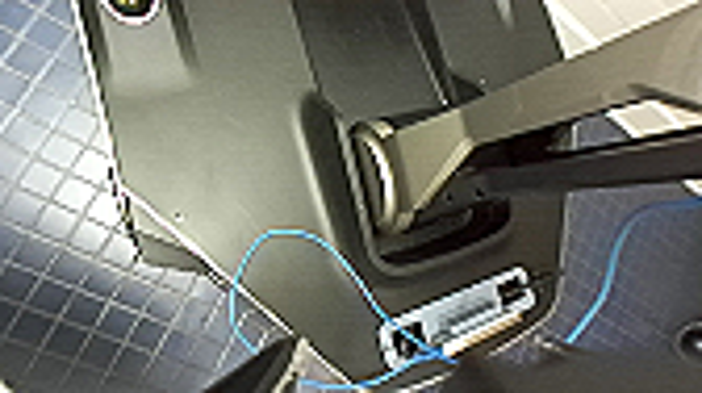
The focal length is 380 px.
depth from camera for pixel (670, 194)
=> Close to 1.135 m.
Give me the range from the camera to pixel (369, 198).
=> I'd estimate 0.392 m.
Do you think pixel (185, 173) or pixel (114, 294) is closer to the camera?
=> Should be pixel (185, 173).
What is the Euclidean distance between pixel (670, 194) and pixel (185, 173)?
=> It comes to 1.380 m.
